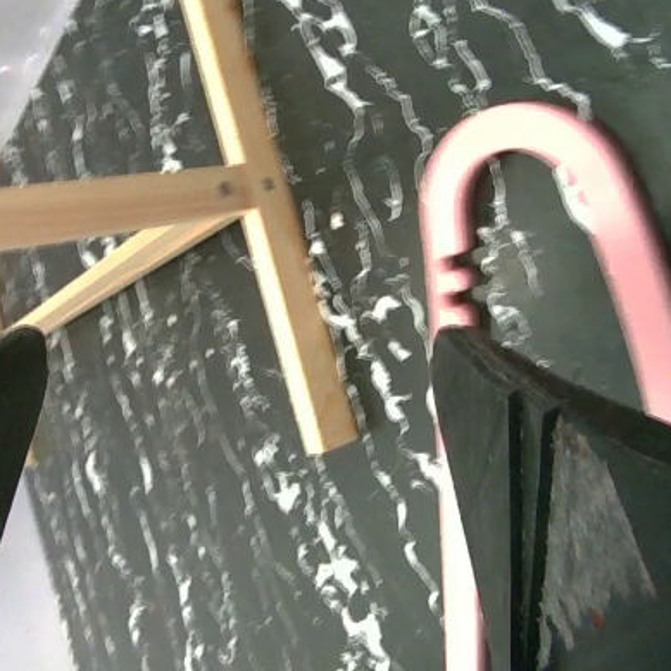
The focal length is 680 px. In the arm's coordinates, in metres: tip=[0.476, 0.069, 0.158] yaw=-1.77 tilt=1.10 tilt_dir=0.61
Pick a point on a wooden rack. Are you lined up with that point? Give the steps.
Wooden rack: pixel (173, 209)
Going straight down, the gripper lands at: (581, 261)
Gap right in the picture ≈ -0.160 m
Gap up in the picture ≈ 0.004 m
Picture right, in the arm's axes = (cos(yaw), sin(yaw)) = (cos(-1.77), sin(-1.77)) = (-0.198, -0.980)
Picture up, in the arm's axes = (-sin(yaw), cos(yaw)) = (0.980, -0.198)
Move = gap right × picture right + gap up × picture up = -0.160 × (-0.198, -0.980) + 0.004 × (0.980, -0.198) = (0.036, 0.156) m
Goal = tip + move = (0.476, 0.069) + (0.036, 0.156) = (0.512, 0.225) m
Distance to move = √(0.036² + 0.156²) = 0.160 m
Lined up (within 0.02 m)? 0.160 ≥ 0.02, so no
